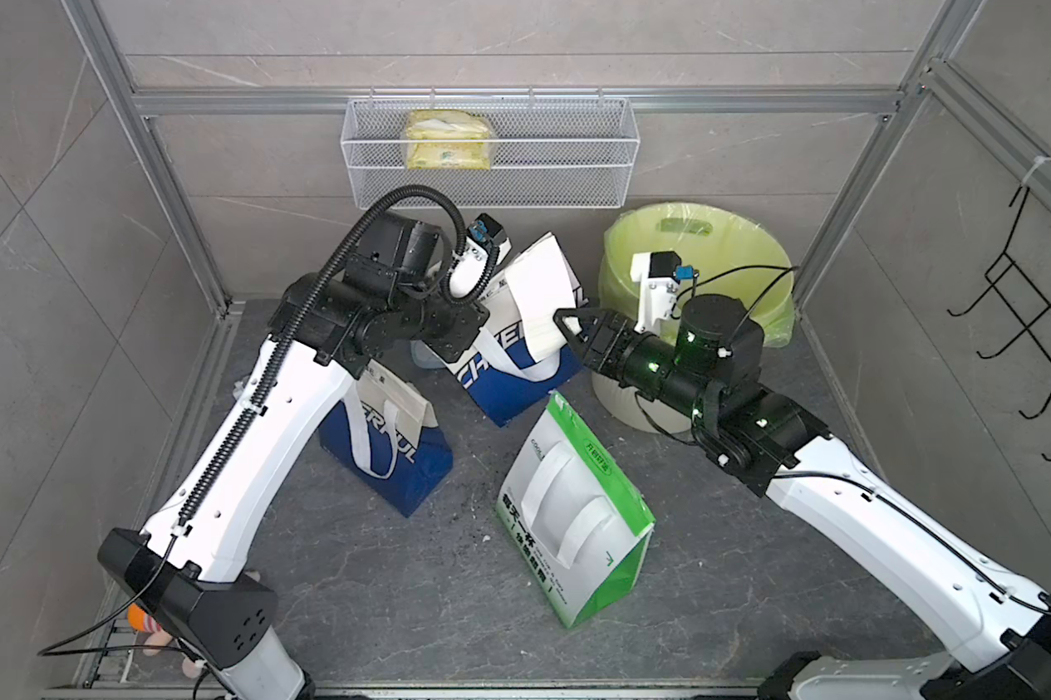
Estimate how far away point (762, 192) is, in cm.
107.7
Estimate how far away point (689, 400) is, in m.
0.579
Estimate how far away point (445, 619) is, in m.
0.837
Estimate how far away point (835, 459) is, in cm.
50.1
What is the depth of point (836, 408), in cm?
111.3
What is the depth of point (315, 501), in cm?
95.4
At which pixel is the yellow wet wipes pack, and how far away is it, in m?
(435, 139), 0.888 m
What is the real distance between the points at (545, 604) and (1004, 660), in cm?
53.6
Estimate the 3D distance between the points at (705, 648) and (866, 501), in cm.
44.4
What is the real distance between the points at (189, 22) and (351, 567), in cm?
81.9
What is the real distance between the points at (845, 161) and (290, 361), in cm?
101.4
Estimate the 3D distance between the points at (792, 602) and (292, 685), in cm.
67.5
